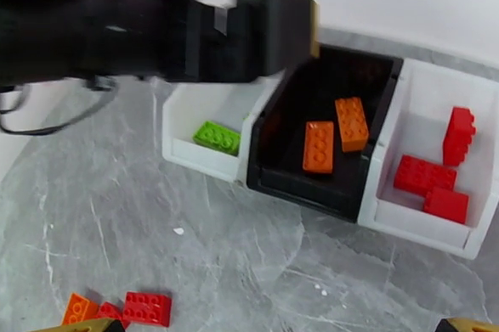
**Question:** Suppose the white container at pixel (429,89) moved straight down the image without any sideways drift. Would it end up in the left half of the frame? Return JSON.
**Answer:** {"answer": "no"}

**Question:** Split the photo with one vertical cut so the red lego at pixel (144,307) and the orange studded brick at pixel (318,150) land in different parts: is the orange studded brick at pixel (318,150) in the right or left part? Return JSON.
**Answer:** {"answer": "right"}

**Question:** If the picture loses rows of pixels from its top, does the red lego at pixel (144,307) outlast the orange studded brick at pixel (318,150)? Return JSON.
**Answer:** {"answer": "yes"}

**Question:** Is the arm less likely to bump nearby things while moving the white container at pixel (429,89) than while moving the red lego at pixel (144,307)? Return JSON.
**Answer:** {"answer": "no"}

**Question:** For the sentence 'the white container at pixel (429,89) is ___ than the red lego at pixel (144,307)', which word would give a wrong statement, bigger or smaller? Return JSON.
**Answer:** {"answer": "smaller"}

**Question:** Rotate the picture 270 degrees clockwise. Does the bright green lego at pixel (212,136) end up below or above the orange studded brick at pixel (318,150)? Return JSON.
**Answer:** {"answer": "below"}

